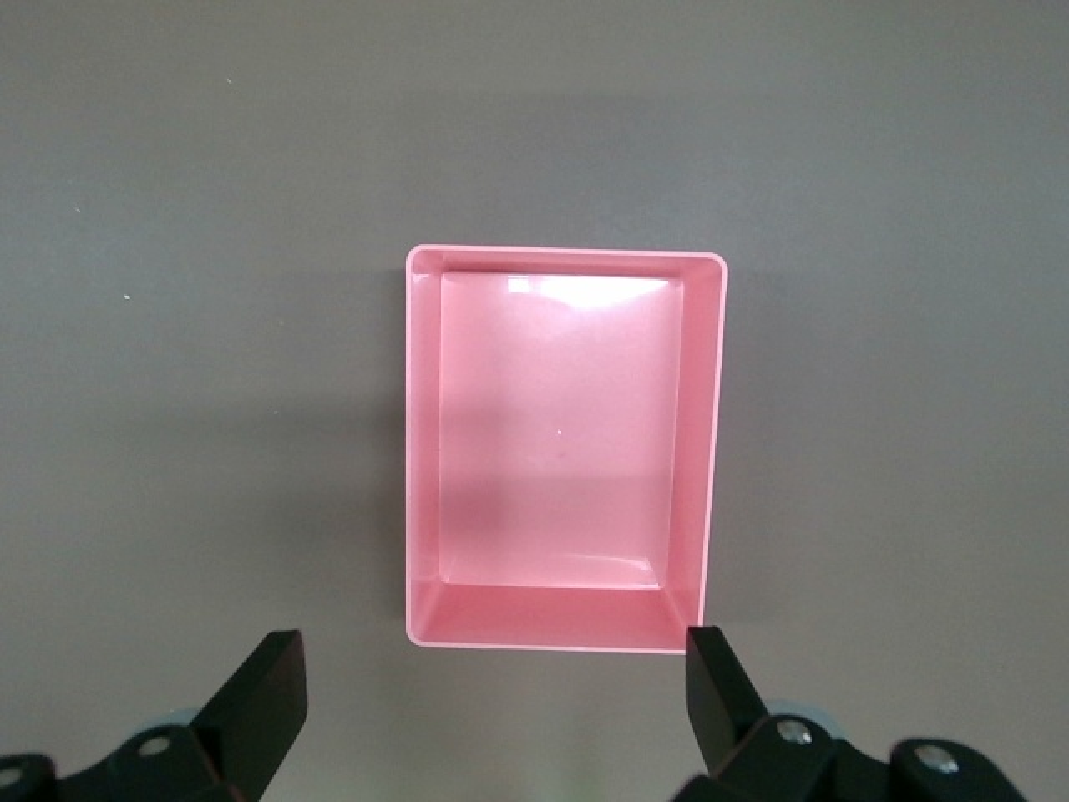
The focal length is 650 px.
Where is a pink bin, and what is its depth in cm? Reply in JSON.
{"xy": [565, 366], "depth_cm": 59.2}
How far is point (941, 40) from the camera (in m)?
0.548
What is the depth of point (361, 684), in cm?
63.7
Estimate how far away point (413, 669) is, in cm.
63.4
